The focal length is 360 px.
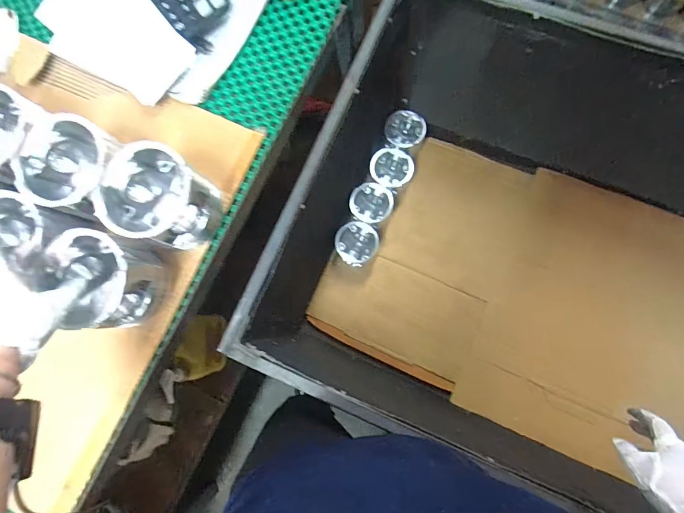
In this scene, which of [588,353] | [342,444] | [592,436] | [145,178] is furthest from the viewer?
[588,353]

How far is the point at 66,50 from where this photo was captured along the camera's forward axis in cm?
56.7

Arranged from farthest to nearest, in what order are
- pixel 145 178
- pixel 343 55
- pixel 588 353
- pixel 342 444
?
pixel 588 353
pixel 342 444
pixel 343 55
pixel 145 178

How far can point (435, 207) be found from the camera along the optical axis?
122.9 centimetres

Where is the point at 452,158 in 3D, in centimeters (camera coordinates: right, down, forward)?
(36.2, -31.8, 117.7)

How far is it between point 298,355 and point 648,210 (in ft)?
3.559

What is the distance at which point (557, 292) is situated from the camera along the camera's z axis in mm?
1292

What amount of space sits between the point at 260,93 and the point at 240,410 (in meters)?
1.118

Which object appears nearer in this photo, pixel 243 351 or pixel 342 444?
pixel 243 351

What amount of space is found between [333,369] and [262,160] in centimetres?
71.8

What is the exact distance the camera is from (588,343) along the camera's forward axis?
1.281m

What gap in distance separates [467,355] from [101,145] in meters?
1.002

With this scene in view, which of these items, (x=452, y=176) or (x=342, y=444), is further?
(x=452, y=176)

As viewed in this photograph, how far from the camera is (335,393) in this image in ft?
1.879

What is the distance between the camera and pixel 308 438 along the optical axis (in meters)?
0.831

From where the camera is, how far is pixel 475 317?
1.074 metres

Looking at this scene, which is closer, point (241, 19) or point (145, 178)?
point (145, 178)

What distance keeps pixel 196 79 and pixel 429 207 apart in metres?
0.865

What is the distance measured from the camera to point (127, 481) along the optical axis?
88.9 cm

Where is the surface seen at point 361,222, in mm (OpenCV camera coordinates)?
(57, -99, 1042)

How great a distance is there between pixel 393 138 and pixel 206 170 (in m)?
0.720

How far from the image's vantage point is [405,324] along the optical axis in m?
1.074

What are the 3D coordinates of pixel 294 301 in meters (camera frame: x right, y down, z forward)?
(-0.142, 0.136, 1.093)
